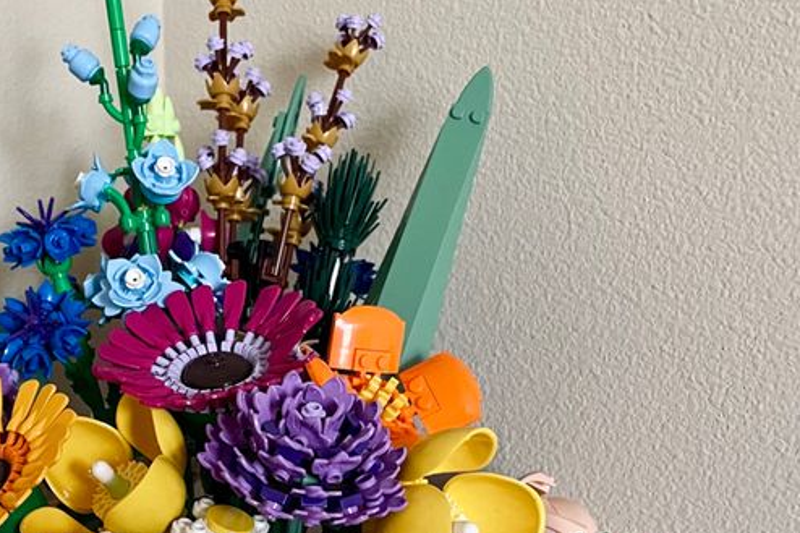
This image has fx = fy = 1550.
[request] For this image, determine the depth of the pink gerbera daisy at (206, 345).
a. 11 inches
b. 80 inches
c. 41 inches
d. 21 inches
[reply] d.
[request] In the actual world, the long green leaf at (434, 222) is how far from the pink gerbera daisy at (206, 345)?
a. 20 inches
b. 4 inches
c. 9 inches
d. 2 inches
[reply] b.
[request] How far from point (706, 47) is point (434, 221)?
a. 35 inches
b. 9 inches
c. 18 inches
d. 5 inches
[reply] d.
